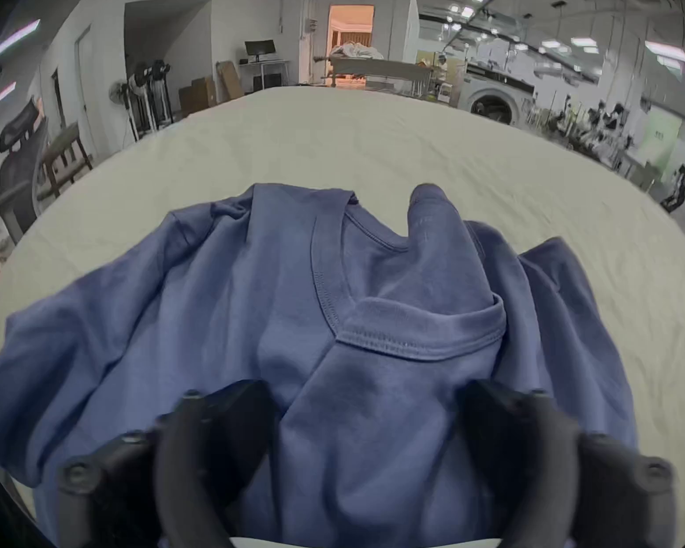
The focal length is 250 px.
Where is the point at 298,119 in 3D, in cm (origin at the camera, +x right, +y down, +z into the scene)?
(-8.3, -27.1, 38.5)

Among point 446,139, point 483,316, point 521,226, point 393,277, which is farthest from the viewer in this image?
point 446,139

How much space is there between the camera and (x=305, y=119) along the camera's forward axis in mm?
389

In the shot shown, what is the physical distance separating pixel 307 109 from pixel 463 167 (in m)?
0.362

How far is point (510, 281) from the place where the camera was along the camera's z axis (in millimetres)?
132

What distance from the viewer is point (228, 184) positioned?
8.55 inches

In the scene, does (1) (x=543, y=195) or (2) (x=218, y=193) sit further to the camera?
(1) (x=543, y=195)

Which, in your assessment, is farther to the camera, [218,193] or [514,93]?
[514,93]

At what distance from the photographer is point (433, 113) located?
530 mm

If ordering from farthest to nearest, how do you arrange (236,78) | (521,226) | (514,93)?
(236,78) → (514,93) → (521,226)

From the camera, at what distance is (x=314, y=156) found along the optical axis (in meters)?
0.262

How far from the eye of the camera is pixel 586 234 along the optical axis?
0.654 feet

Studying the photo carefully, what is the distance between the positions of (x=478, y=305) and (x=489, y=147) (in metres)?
0.392

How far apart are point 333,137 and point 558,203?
1.077ft

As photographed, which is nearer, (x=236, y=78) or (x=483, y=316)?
(x=483, y=316)

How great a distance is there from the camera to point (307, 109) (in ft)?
1.490

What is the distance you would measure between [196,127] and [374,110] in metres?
0.377

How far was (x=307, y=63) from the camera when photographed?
477.0cm

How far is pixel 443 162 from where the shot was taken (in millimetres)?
280

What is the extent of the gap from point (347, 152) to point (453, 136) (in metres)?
0.244

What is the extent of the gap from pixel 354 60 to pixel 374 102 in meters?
1.395

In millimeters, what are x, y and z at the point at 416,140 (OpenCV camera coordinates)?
(108, -202, 331)

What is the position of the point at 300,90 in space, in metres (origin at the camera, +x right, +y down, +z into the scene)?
(-0.157, -0.618, 0.692)
